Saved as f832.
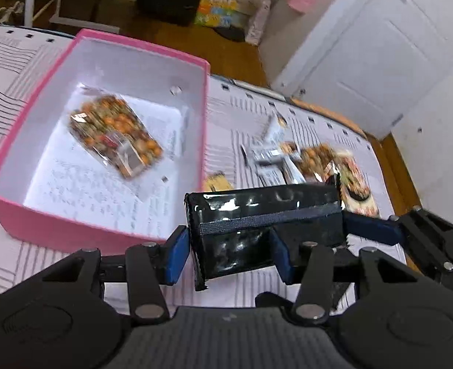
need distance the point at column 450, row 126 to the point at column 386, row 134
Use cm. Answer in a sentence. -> Measured point to point, the point at column 450, row 126 and the point at column 386, row 134 are 54.9 centimeters apart.
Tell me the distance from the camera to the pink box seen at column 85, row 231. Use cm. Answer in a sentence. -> From the lens, the pink box seen at column 85, row 231 is about 20.6 centimeters away.
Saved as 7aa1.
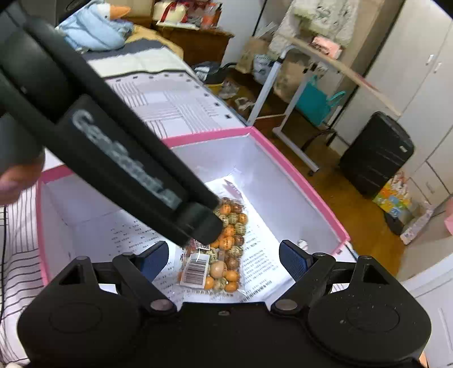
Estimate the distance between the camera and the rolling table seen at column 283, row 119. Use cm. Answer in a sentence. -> From the lens, the rolling table seen at column 283, row 119 is about 119.8 centimeters away.
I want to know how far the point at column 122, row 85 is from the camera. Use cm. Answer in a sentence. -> The depth of the point at column 122, row 85 is 48.8 centimeters.
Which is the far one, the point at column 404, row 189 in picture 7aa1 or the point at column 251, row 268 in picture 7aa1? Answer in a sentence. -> Between the point at column 404, row 189 in picture 7aa1 and the point at column 251, row 268 in picture 7aa1, the more distant from the lens is the point at column 404, row 189 in picture 7aa1.
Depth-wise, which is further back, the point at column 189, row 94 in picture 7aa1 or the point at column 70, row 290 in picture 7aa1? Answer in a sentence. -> Given the point at column 189, row 94 in picture 7aa1 and the point at column 70, row 290 in picture 7aa1, the farther one from the lens is the point at column 189, row 94 in picture 7aa1.
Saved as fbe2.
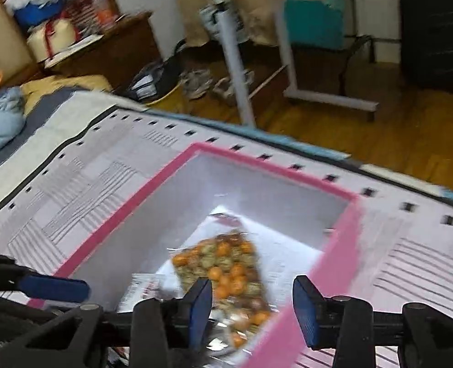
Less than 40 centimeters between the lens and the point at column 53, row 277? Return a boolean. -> True
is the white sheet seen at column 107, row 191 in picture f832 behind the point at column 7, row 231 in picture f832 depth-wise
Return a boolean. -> True
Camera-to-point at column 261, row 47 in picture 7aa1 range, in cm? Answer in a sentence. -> The distance from the camera to the point at column 261, row 47 in picture 7aa1 is 130.8 centimeters.
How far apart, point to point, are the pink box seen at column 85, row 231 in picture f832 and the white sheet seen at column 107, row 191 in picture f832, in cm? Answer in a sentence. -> The direct distance between the pink box seen at column 85, row 231 in picture f832 and the white sheet seen at column 107, row 191 in picture f832 works out to 13.6 centimeters.
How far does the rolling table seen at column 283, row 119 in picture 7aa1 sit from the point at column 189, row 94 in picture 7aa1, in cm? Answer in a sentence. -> The real-world distance between the point at column 189, row 94 in picture 7aa1 and the rolling table seen at column 283, row 119 in picture 7aa1 is approximately 83.6 centimeters.
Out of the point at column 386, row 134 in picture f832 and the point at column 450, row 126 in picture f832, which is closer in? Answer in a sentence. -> Comparing the point at column 386, row 134 in picture f832 and the point at column 450, row 126 in picture f832, the smaller distance from the camera belongs to the point at column 450, row 126 in picture f832.
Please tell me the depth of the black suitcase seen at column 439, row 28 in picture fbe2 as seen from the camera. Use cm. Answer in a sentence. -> Seen from the camera, the black suitcase seen at column 439, row 28 in picture fbe2 lies at a depth of 104.7 centimeters.
